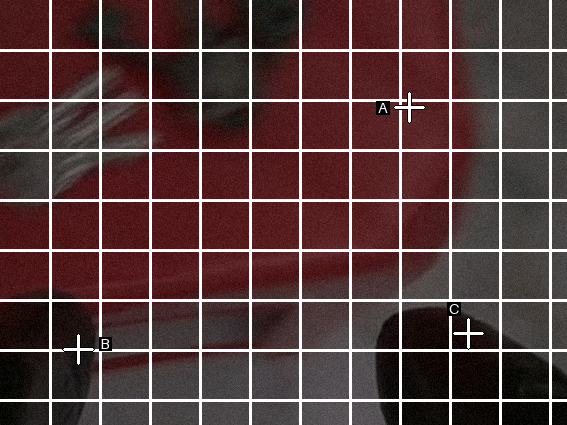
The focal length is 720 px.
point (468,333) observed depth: 9 centimeters.
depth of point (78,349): 9 centimeters.
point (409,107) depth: 24 centimeters.
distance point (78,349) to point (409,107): 18 centimeters.
